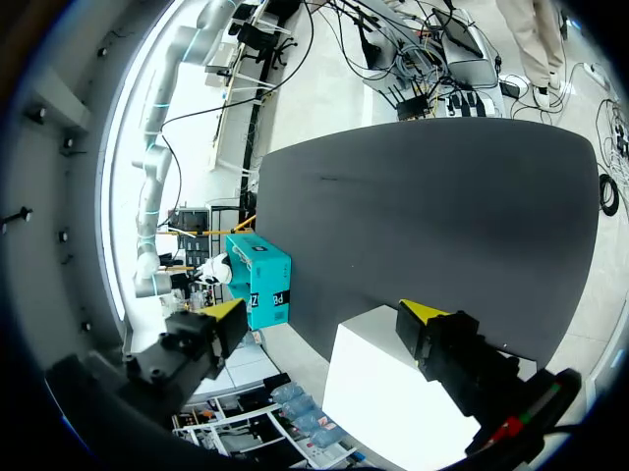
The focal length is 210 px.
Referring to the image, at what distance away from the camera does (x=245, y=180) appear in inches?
131.59

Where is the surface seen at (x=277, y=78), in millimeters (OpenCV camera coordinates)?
(-710, -2422, 2648)

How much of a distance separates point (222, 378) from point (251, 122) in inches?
169.79

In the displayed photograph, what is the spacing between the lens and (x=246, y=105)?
3087mm

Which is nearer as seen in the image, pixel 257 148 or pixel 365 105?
pixel 365 105

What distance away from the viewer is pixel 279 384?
7.773 feet

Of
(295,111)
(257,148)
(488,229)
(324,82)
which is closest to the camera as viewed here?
(488,229)

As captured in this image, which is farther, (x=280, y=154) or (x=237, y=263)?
(x=237, y=263)

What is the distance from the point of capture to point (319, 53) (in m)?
1.85

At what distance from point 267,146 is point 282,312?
2642 millimetres

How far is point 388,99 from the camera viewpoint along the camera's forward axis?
1.02 meters

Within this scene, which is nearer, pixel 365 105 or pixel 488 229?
pixel 488 229

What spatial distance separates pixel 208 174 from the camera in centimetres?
291.8

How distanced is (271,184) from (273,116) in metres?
2.39

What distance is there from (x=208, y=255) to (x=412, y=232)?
3.06 meters

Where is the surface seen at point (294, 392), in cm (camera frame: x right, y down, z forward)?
(-36.4, 220.2, 209.8)

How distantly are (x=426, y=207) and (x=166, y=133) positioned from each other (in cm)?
359.3

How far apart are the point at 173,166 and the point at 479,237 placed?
3.56m

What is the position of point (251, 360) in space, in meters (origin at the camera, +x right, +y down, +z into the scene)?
(-1.177, 2.211, 2.795)

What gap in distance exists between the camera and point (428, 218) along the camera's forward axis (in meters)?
0.35

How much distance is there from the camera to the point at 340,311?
0.54 metres

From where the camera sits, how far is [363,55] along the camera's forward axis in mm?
1331

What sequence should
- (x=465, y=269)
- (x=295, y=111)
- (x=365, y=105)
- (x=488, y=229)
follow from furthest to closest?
(x=295, y=111) > (x=365, y=105) > (x=465, y=269) > (x=488, y=229)
